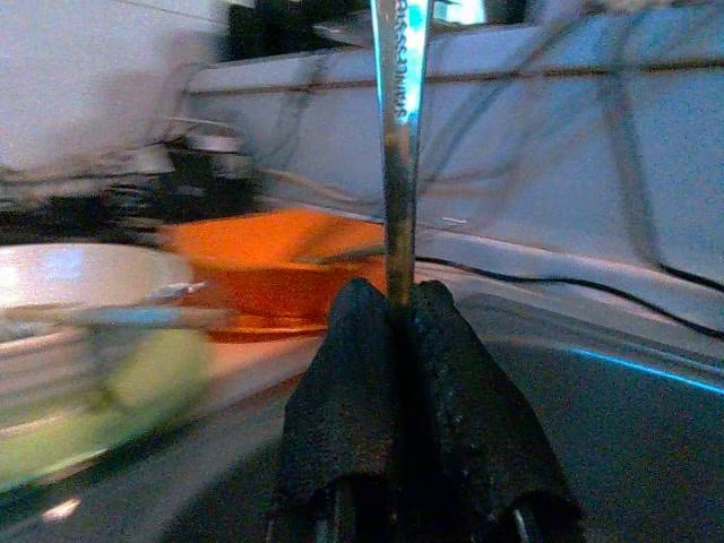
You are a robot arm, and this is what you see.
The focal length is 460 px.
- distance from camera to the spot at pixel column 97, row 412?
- 8.3 in
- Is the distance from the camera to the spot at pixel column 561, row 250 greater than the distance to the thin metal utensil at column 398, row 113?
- Yep
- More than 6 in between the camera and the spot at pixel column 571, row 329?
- Yep
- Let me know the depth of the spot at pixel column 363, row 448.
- 2.2 in
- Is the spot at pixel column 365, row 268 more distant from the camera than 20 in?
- Nope
